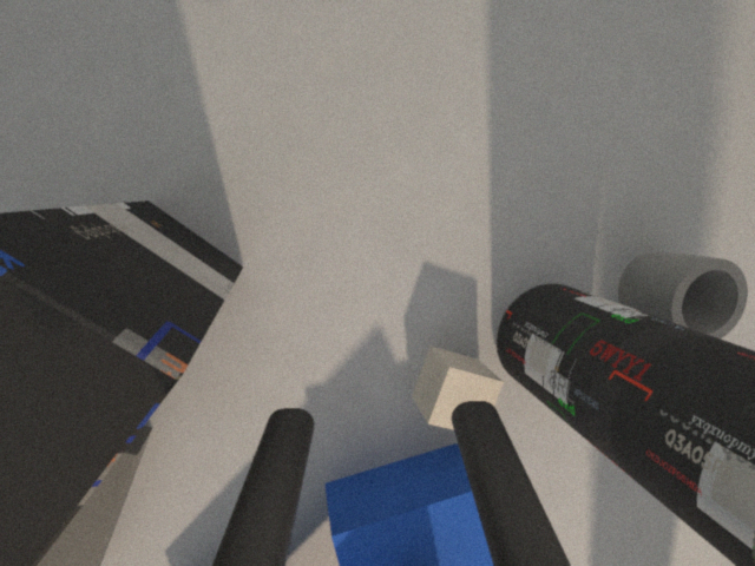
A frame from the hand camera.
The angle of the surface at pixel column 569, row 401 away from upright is 0 deg.
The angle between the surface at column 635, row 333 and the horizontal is 90 deg.
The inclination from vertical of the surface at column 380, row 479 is 0 deg.
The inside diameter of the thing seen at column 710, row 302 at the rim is 2.9 cm.
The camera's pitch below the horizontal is 74 deg.
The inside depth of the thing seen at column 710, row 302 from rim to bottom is 3.3 cm.
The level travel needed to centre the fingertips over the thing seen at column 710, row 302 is 15.9 cm.
